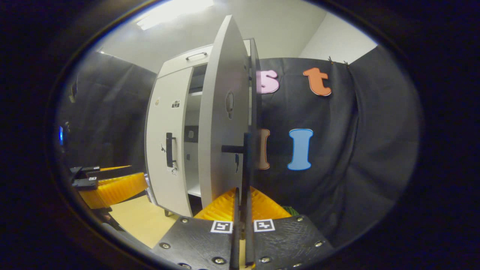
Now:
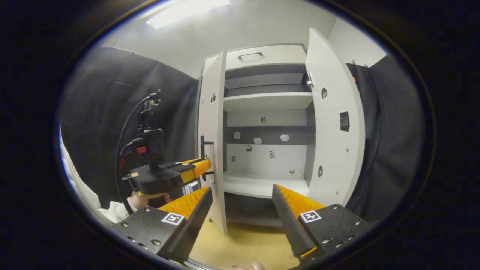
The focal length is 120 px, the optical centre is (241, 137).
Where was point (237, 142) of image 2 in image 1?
[192, 141]
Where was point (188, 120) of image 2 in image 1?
hidden
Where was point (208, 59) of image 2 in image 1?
[165, 62]
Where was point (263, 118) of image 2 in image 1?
hidden
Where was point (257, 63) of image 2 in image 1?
[200, 62]
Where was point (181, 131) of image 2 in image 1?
hidden
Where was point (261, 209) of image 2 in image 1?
hidden
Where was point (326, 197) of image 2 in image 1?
hidden
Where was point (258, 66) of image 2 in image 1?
[199, 65]
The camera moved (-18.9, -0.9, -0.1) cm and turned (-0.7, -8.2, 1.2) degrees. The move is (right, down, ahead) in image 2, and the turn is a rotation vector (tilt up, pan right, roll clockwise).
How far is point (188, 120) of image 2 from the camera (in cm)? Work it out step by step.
In image 1: hidden, so can't triangulate
Depth by eye ≈ 102.2 cm
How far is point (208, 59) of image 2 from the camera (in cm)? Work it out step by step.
In image 1: (165, 62)
Lens distortion: too large to triangulate
Depth by eye ≈ 48.1 cm
